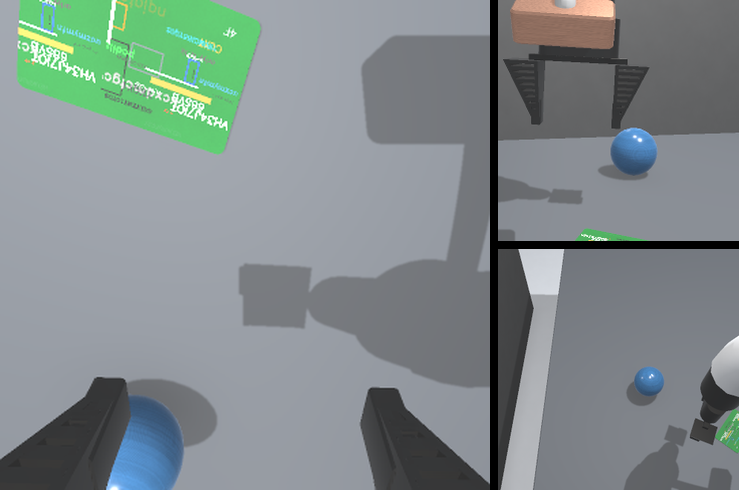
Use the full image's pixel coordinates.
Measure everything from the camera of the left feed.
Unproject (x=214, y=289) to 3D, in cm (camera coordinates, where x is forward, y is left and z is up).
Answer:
(20.6, 1.6, -2.4)

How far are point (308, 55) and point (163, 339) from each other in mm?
165

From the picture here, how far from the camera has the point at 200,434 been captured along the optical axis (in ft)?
0.87

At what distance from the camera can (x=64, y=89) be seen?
162mm

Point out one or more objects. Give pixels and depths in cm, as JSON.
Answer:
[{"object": "card", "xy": [142, 62], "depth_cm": 15.5}, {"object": "ball", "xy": [148, 448], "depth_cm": 20.4}]

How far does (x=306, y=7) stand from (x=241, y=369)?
188 millimetres

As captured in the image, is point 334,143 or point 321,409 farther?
point 321,409

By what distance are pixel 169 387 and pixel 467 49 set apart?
23.3 centimetres

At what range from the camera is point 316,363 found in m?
0.23

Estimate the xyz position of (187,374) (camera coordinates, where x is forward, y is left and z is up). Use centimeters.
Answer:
(23.8, 3.4, -7.9)

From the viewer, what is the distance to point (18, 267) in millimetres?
207

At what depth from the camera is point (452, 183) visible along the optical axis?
0.559 feet

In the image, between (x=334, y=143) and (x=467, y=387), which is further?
(x=467, y=387)

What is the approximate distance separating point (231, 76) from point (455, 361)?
199 mm

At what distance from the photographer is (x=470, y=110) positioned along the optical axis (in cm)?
15.5

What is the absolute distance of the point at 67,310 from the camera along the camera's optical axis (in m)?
0.22

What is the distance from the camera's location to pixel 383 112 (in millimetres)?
158
